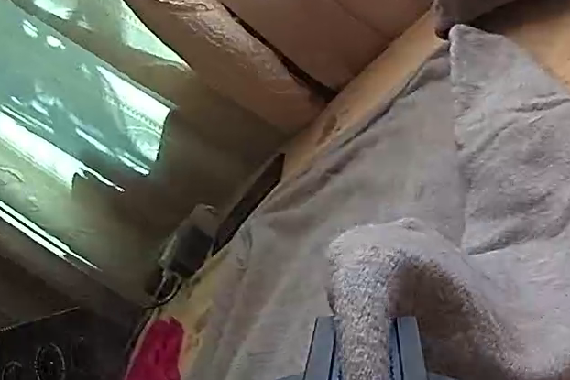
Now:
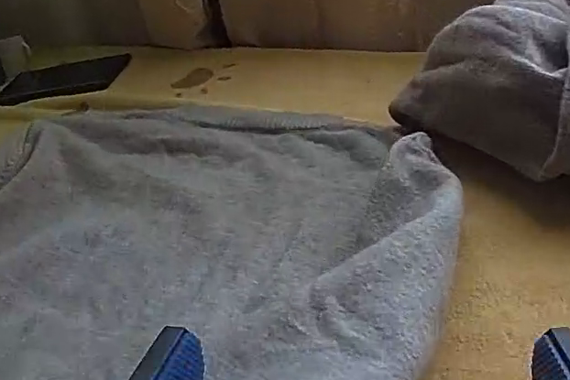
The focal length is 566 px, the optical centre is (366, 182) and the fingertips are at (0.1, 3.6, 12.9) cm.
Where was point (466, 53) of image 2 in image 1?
out of view
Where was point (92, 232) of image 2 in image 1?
[315, 245]
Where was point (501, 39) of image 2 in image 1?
out of view
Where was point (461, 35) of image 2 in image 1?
out of view
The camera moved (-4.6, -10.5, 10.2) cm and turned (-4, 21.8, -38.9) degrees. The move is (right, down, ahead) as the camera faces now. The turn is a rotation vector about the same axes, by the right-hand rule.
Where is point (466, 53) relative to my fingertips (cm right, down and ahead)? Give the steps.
In image 1: out of view, so can't triangulate
Depth: about 33.3 cm
Right of the camera: about 6.1 cm
Down from the camera: about -7.9 cm
From the fingertips = (right, down, depth) - fingertips = (6.1, -7.9, 33.3) - (0.1, 3.6, 12.9) = (6.0, -11.5, 20.4) cm
Between the fingers? no
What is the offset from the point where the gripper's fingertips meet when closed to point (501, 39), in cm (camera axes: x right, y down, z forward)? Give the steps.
In image 1: out of view, so can't triangulate
Depth: about 31.9 cm
Right of the camera: about 8.0 cm
Down from the camera: about -8.4 cm
From the fingertips = (right, down, depth) - fingertips = (8.0, -8.4, 31.9) - (0.1, 3.6, 12.9) = (7.9, -12.0, 19.0) cm
Between the fingers? no
